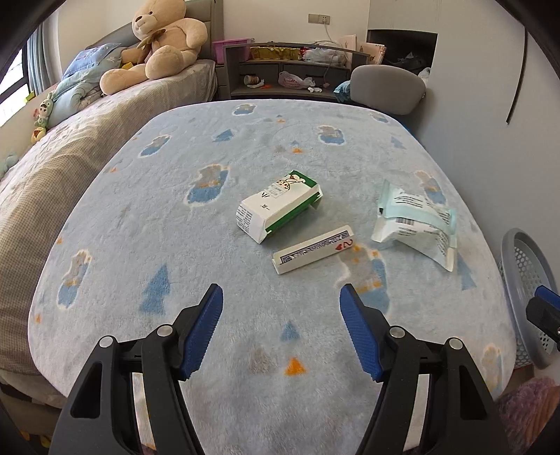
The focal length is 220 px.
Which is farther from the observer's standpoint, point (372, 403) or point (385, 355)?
point (372, 403)

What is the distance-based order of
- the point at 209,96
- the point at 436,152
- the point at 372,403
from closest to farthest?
the point at 372,403 < the point at 436,152 < the point at 209,96

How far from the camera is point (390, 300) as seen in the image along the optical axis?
0.175 meters

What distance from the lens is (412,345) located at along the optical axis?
6.4 centimetres

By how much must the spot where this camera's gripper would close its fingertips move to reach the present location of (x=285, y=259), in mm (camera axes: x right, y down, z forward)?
(4, -17, 56)

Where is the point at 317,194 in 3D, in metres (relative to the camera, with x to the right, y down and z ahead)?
(0.037, -0.045, 0.217)

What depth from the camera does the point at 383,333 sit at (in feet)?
0.246

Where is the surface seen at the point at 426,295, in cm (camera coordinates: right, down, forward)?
(14.6, 5.7, 17.6)

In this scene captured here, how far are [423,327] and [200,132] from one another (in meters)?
0.468

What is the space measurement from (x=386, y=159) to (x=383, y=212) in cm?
17.5

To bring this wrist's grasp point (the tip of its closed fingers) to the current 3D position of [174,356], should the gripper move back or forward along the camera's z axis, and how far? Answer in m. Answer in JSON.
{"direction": "back", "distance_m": 0.068}

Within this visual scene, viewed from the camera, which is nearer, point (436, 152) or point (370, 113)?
point (370, 113)

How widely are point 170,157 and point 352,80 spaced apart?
31.11 inches

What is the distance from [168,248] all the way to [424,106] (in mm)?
1096

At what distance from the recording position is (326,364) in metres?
0.143

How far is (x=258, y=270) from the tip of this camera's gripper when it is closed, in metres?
0.066

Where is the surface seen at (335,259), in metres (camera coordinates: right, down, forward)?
(0.052, 0.020, 0.202)

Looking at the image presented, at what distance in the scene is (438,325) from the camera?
0.155 m

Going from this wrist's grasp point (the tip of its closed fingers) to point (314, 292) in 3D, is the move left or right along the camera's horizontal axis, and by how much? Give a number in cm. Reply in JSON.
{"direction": "right", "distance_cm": 2.9}

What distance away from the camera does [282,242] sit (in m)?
0.213

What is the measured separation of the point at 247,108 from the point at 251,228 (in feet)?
1.287

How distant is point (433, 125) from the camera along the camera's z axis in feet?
2.153

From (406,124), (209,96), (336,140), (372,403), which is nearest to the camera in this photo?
(372,403)

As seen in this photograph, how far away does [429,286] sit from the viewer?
0.598 feet

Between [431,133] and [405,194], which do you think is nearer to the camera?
[405,194]

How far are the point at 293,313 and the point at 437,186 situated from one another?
0.319 meters

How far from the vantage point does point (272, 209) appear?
20.1 centimetres
